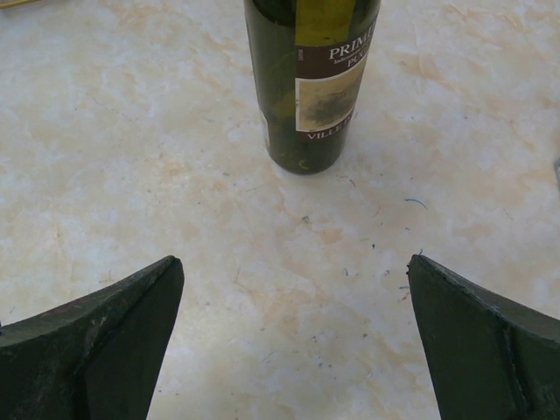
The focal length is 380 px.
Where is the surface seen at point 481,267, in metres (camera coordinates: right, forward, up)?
(0.177, 0.319, -0.050)

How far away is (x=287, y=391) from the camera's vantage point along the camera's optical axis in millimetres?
296

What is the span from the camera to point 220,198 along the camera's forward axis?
0.35m

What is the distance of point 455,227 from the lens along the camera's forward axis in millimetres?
332

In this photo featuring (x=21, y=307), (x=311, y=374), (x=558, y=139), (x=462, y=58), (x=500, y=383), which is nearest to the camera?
(x=500, y=383)

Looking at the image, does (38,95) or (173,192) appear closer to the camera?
(173,192)

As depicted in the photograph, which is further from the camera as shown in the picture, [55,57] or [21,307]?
[55,57]

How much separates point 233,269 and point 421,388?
18.1 cm

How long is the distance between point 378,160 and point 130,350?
0.974 feet

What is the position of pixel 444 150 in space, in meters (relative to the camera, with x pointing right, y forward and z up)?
(0.160, 0.356, 0.057)

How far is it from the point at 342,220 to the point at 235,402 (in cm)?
17.3

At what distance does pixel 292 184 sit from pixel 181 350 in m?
0.17

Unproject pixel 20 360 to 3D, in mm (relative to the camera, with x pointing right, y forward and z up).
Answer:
(-44, 66, -25)

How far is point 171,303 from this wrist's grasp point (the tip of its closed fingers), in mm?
48

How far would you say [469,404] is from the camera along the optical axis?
93 millimetres

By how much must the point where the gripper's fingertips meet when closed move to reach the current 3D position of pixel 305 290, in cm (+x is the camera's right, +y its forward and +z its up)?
(1.6, 17.1, -4.7)

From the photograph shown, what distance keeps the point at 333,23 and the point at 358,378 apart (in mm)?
254

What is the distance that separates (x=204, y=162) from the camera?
1.190 ft

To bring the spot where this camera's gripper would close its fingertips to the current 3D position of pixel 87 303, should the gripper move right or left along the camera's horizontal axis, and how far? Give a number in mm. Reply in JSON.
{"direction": "left", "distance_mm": 55}

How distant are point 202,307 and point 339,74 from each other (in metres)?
0.21

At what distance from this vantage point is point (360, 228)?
335 mm

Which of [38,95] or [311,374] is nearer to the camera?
[311,374]

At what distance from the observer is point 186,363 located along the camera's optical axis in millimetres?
306

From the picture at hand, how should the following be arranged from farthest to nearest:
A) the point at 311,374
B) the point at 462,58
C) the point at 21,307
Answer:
the point at 462,58 > the point at 21,307 > the point at 311,374

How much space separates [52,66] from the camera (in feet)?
1.33

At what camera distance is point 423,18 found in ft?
1.34

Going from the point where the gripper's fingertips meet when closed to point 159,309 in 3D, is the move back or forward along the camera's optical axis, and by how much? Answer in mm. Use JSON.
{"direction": "back", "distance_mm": 23}
